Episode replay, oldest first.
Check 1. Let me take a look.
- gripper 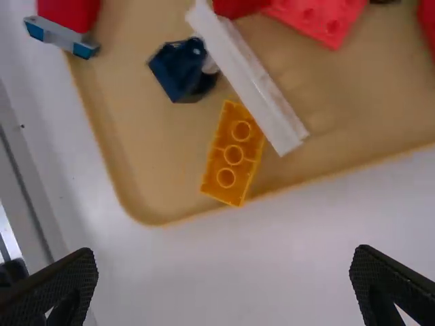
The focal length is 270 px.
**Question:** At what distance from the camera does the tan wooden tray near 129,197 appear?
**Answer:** 221 millimeters.

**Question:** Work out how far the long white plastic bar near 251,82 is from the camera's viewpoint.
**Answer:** 145 millimeters.

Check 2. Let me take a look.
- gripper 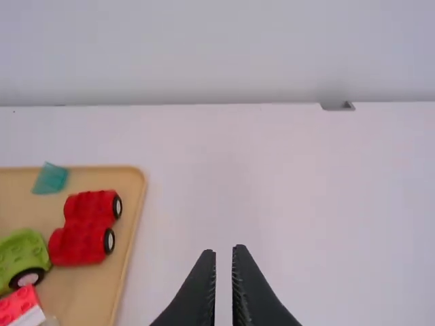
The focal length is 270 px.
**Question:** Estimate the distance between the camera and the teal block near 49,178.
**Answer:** 357 millimeters.

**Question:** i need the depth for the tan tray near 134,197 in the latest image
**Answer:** 352 millimeters.

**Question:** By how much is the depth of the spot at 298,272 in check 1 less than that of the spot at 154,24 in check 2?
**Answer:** 261 millimeters.

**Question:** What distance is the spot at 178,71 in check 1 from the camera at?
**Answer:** 166 millimeters.

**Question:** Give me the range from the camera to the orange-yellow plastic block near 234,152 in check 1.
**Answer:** 174 millimeters.

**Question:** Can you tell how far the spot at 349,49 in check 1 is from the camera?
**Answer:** 163 millimeters.

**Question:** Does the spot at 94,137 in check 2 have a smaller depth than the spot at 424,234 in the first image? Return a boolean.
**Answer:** False

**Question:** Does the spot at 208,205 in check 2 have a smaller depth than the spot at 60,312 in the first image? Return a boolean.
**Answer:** False

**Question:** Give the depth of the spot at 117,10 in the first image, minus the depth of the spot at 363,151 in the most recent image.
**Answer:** -226 millimeters.

